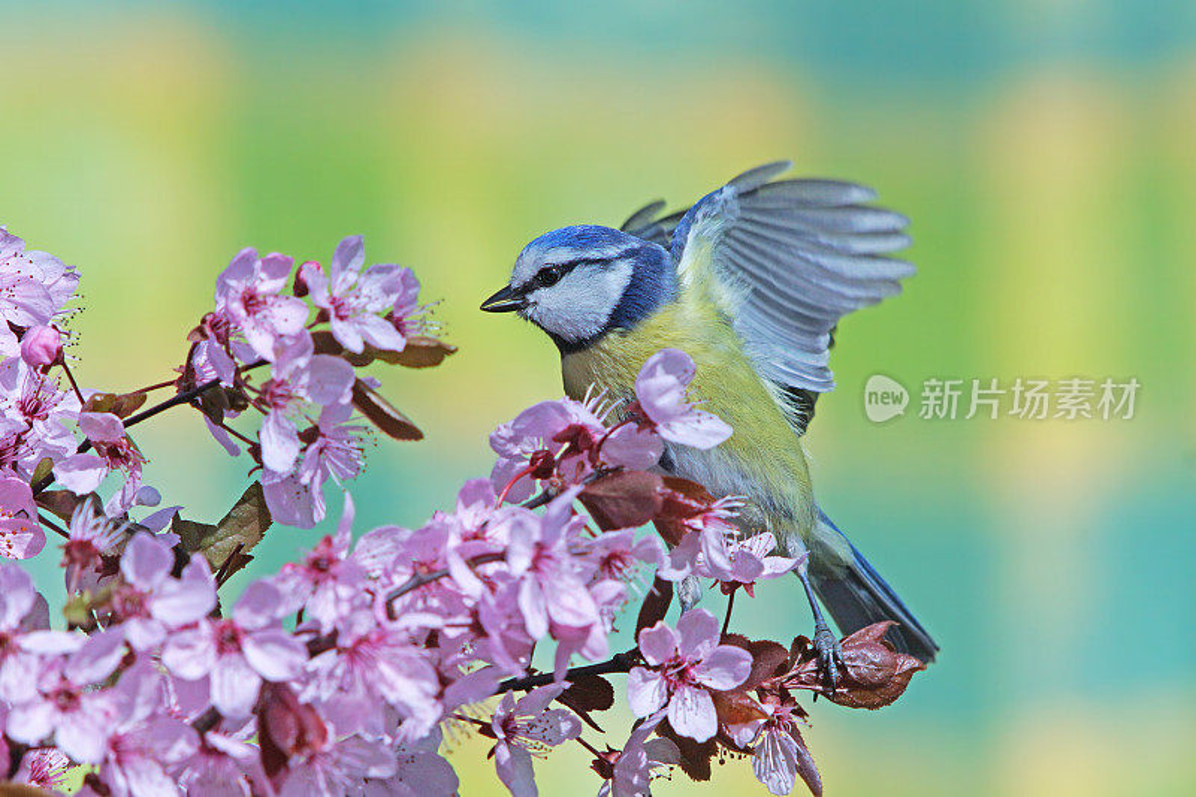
point [652, 407]/the bird closer to camera: Point [652, 407].
point [579, 609]/point [815, 247] closer to camera: Point [579, 609].
point [667, 667] distance from lens: 23.1 cm.
range the bird at [742, 349] to point [652, 407]: 11.3 cm.
